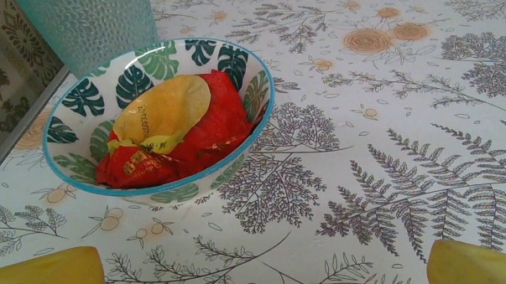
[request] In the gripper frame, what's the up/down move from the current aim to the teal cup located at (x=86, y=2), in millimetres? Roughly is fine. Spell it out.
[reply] sixty-three millimetres up
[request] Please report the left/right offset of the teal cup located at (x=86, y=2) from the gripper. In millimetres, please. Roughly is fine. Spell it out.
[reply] one hundred two millimetres to the left
